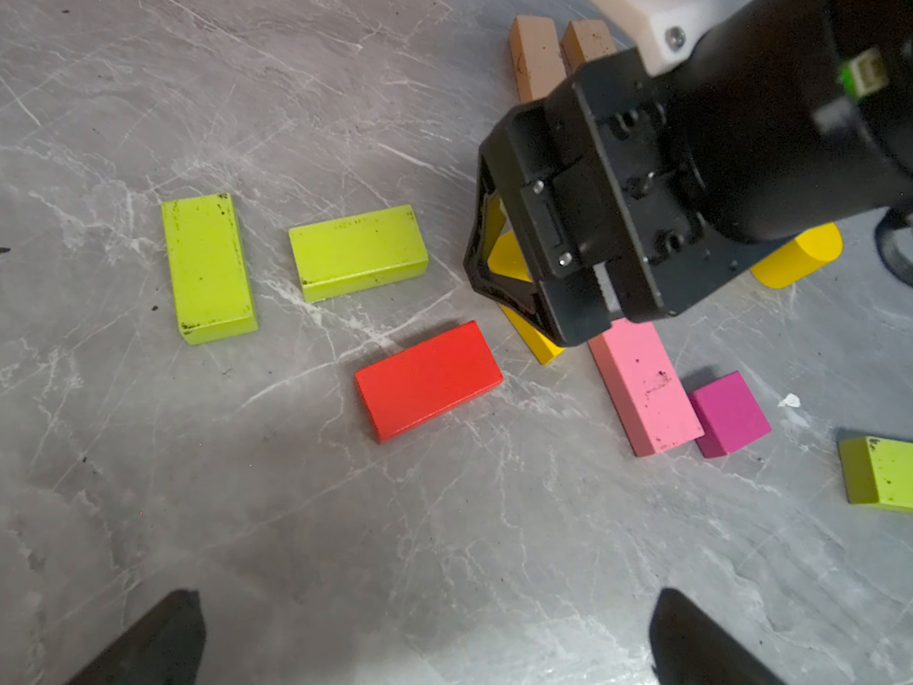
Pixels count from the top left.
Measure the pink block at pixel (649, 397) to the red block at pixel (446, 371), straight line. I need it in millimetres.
96 millimetres.
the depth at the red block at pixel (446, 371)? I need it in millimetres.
206 millimetres.
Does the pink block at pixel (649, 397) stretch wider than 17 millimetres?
Yes.
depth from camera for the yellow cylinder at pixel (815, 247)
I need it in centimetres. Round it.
24 centimetres.
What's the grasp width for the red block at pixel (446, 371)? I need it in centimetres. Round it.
3 centimetres.
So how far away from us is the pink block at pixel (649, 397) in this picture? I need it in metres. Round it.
0.22 metres.
